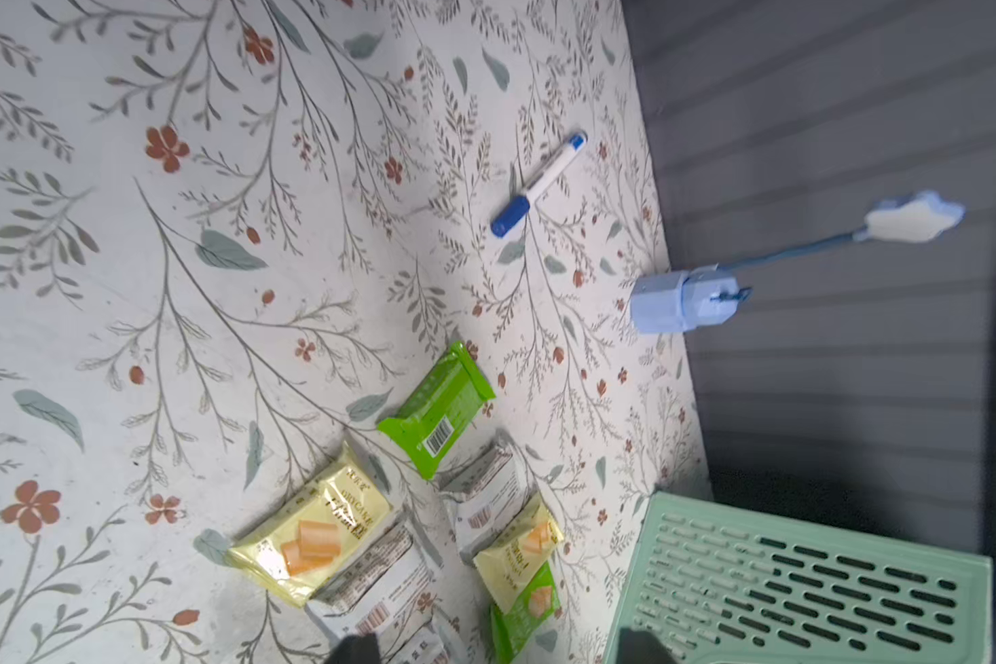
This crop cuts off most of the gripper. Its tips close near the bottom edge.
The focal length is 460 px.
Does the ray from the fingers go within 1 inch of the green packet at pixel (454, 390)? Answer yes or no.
No

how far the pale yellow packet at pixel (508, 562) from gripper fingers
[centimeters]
About 27.6 centimeters from the pale yellow packet at pixel (508, 562).

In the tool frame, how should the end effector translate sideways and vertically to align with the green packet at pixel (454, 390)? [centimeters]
The sideways and vertical offset from the gripper's axis to the green packet at pixel (454, 390) is 2.6 centimeters to the left and 5.5 centimeters down.

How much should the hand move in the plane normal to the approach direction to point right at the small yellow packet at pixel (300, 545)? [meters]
In the gripper frame, pointing the fingers straight at the small yellow packet at pixel (300, 545) calls for a shift of 0.106 meters to the left and 0.095 meters down.

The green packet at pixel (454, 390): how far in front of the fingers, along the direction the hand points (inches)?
Around 9.1 inches to go.

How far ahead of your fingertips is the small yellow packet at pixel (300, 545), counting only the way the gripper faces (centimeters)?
12.9 centimeters along the approach axis.

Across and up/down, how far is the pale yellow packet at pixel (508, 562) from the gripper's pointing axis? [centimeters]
Aligning the claw with the pale yellow packet at pixel (508, 562) in the tool frame takes 1.4 centimeters to the right and 18.5 centimeters down.

